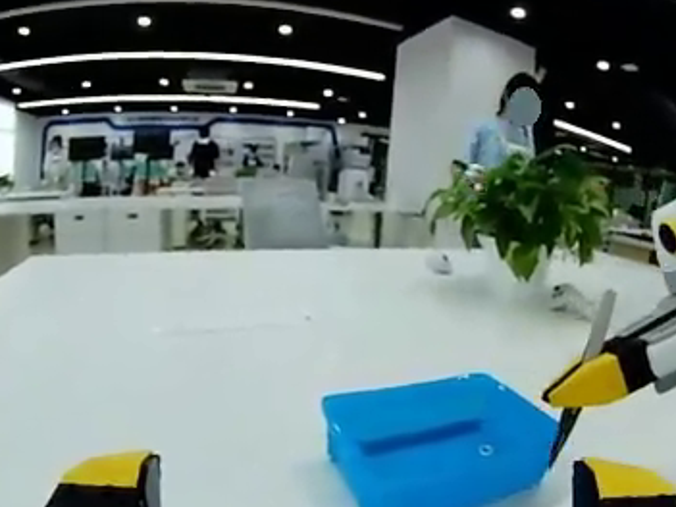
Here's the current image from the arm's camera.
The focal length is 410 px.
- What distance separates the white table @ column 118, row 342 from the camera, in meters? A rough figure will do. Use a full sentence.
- The white table @ column 118, row 342 appears at a camera distance of 0.50 m.
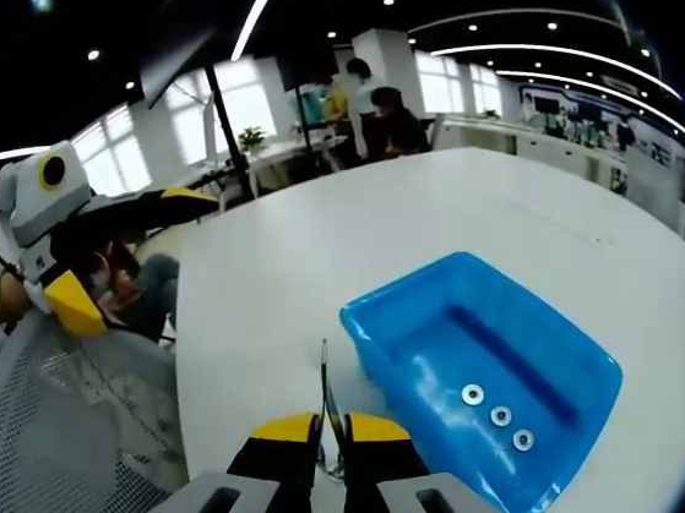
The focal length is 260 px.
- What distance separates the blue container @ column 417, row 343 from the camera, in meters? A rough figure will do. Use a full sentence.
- The blue container @ column 417, row 343 appears at a camera distance of 0.19 m.
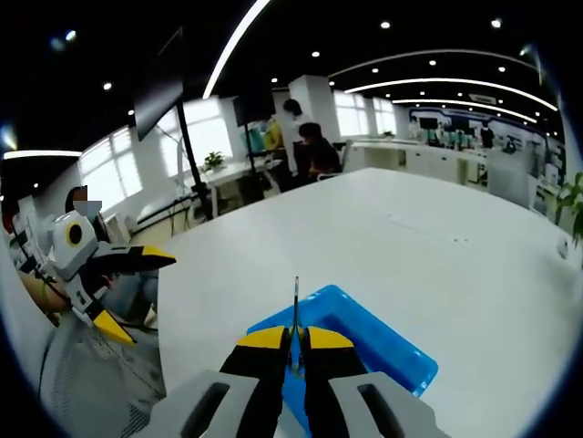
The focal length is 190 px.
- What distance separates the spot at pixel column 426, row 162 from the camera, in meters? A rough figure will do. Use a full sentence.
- The spot at pixel column 426, row 162 appears at a camera distance of 1.95 m.
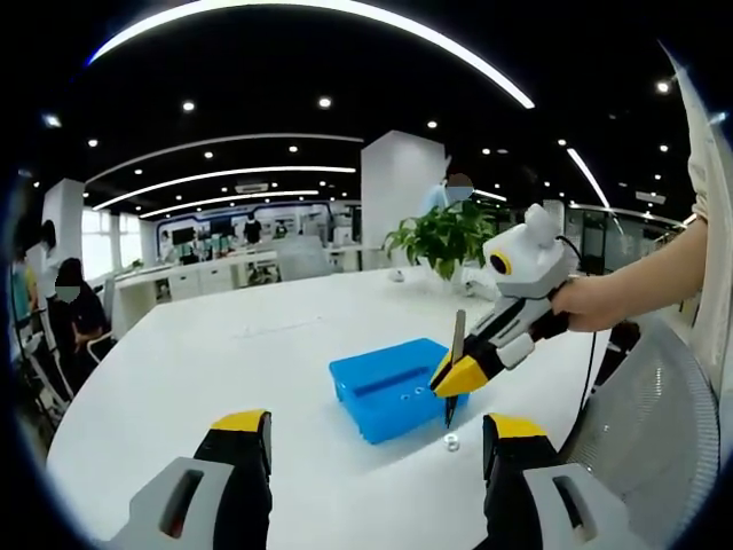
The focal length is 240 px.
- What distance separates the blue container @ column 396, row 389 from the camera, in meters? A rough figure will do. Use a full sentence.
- The blue container @ column 396, row 389 appears at a camera distance of 0.34 m.
